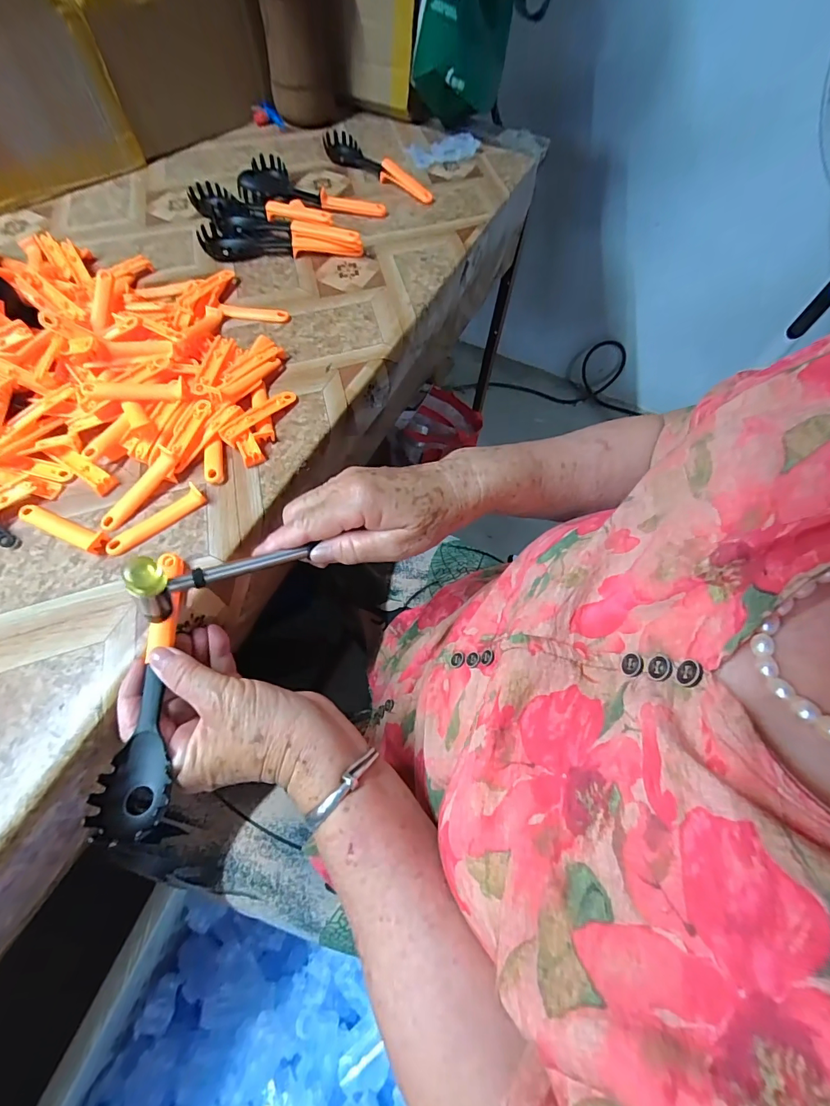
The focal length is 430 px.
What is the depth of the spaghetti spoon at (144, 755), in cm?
26.4
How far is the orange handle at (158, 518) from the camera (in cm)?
32.2
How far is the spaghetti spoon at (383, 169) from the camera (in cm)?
59.2
